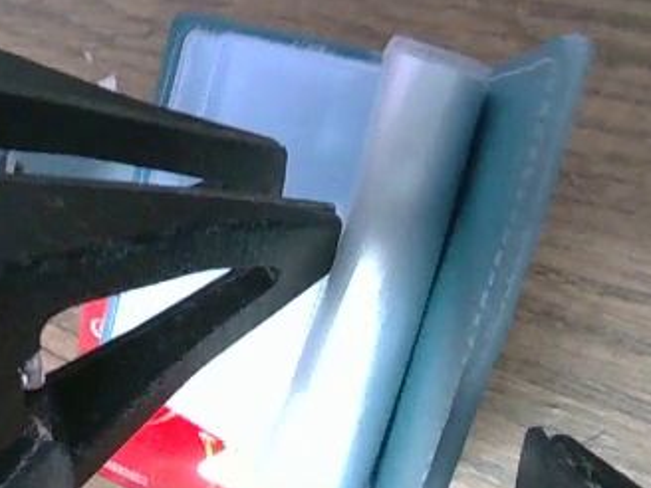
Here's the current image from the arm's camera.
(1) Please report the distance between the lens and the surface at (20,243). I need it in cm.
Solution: It's about 9.5 centimetres away.
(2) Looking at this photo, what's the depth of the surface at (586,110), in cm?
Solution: I'd say 16.5 centimetres.
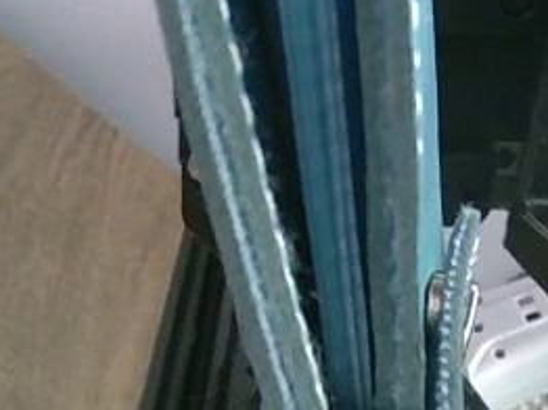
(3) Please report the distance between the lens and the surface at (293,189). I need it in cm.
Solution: It's about 6.5 centimetres away.
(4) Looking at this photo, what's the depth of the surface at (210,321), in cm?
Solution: I'd say 60.7 centimetres.
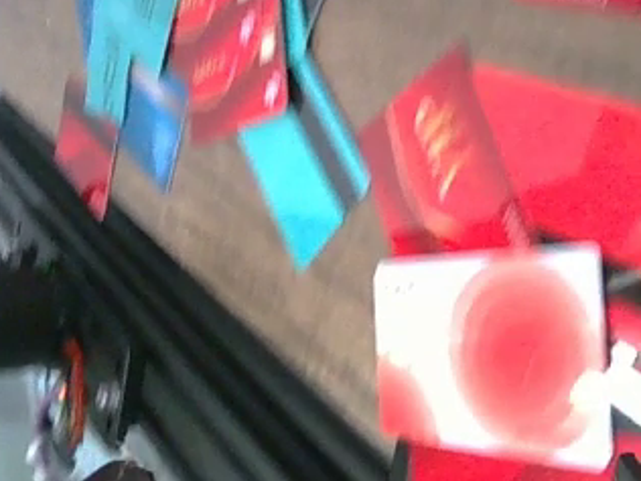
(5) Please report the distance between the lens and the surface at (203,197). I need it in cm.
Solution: It's about 36.0 centimetres away.
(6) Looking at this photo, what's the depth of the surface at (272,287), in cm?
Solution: I'd say 31.6 centimetres.
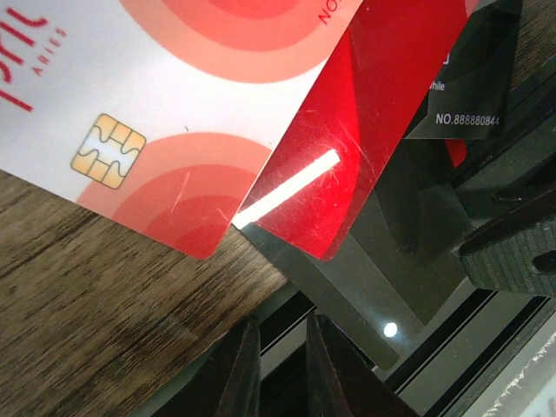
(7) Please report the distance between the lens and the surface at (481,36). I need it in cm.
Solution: It's about 9.3 centimetres away.
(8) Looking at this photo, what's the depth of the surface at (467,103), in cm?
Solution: I'd say 9.7 centimetres.
